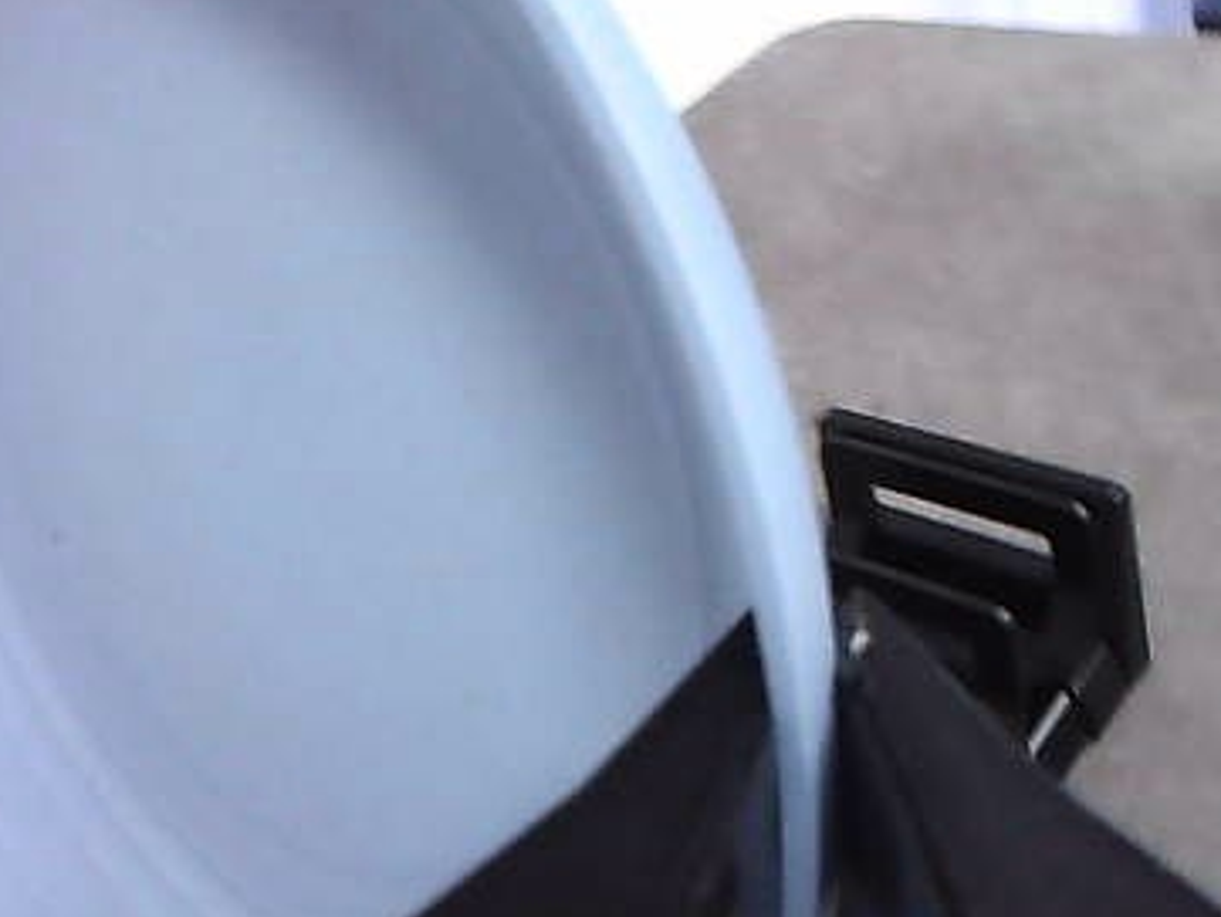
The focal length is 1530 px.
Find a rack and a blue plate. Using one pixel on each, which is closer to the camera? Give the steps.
Rack: at (1009, 556), depth ≈ 52.3 cm
Blue plate: at (214, 370), depth ≈ 17.6 cm
Depths: 17.6 < 52.3
Closer: blue plate
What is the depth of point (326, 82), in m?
0.15
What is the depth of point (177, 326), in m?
0.18
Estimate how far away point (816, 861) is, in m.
0.11
